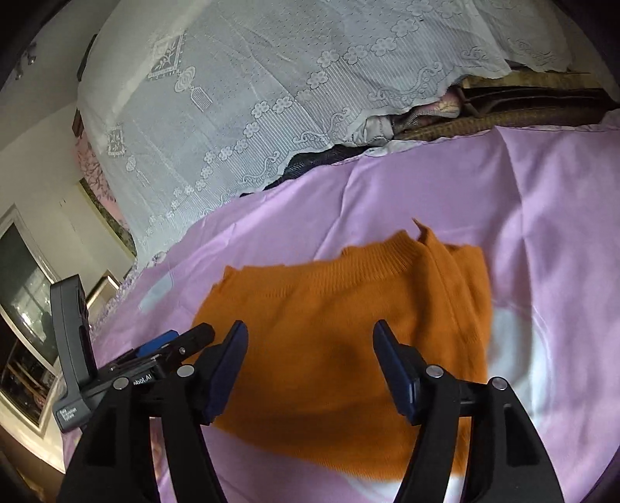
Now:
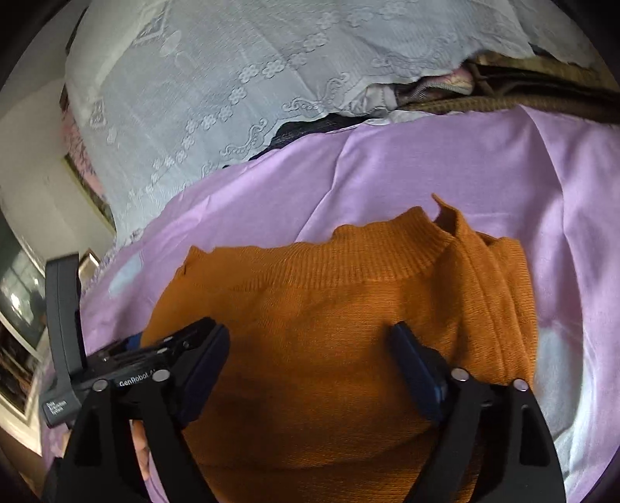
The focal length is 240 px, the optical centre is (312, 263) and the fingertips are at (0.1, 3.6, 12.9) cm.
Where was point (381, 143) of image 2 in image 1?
[379, 173]
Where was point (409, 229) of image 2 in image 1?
[395, 244]
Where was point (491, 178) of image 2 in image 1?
[466, 197]
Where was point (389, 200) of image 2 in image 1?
[386, 222]
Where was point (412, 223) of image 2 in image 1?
[397, 241]
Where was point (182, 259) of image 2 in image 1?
[217, 276]
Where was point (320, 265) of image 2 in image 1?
[334, 273]
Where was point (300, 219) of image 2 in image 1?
[316, 241]
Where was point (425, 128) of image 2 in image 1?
[416, 157]
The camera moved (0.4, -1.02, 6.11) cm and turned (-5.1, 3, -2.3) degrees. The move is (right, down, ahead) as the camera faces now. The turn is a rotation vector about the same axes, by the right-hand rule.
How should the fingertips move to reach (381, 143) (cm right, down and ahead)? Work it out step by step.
Match in image 1: (379, 173)
Lens distortion: too large to triangulate
Depth: about 25.3 cm
Right of the camera: about 8.3 cm
Down from the camera: about -14.4 cm
From the fingertips = (right, down, depth) - fingertips = (8.3, -14.4, 25.3) - (0.1, 3.6, 12.9) = (8.2, -18.0, 12.4) cm
Would the fingertips close on that exact spot? no
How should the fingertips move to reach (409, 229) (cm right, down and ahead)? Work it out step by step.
Match in image 1: (395, 244)
Lens distortion: small
With the camera's turn undone = (395, 244) rotated by (5.1, -3, 2.3) degrees = (383, 226)
Shift in x = 383 - 409 = -26 px
Pixels from centre = 383 - 312 = 71 px
Depth = (focal length * move right - pixels from centre * move ahead) / shift = (240 * 0.4 - 71 * 6.11) / (-26) = (96 - 433.81) / (-26) = -337.81 / (-26) = 13.0 cm
Right of the camera: about 5.6 cm
Down from the camera: about -2.0 cm
From the fingertips = (right, down, depth) - fingertips = (5.6, -2.0, 13.0) - (0.1, 3.6, 12.9) = (5.5, -5.6, 0.1) cm
Would the fingertips close on that exact spot? no
